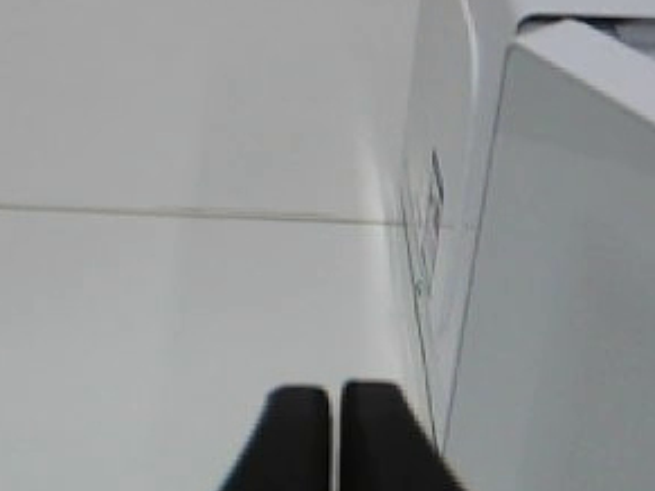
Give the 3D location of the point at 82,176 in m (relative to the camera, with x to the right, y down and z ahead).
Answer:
(-0.158, -0.044, 0.713)

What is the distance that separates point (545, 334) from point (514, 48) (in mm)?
104

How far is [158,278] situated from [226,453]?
0.452 ft

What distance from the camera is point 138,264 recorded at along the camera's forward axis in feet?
2.119

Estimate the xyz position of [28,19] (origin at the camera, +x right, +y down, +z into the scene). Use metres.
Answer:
(-0.239, -0.181, 0.880)

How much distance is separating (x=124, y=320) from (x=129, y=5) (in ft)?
1.269

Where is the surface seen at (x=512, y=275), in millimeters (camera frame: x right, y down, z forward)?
(67, 11, 406)

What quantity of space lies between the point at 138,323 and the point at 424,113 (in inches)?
7.54

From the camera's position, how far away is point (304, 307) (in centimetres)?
62.3

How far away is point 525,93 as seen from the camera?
0.366 metres

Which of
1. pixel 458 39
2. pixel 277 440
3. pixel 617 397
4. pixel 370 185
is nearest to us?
pixel 277 440

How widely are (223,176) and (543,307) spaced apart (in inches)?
14.30

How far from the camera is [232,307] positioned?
620 mm

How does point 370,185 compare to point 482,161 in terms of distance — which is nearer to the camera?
point 482,161

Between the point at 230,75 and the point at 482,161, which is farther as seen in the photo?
the point at 230,75

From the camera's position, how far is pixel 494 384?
0.434 metres

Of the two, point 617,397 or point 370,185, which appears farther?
point 370,185

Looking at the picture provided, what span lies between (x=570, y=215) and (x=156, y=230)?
1.164ft

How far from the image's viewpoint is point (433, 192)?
1.776 ft

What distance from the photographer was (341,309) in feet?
2.045

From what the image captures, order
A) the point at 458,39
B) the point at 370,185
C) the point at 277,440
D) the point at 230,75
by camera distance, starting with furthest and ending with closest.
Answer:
1. the point at 230,75
2. the point at 370,185
3. the point at 458,39
4. the point at 277,440

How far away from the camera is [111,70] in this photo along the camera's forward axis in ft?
2.702

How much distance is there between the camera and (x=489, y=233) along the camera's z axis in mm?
408
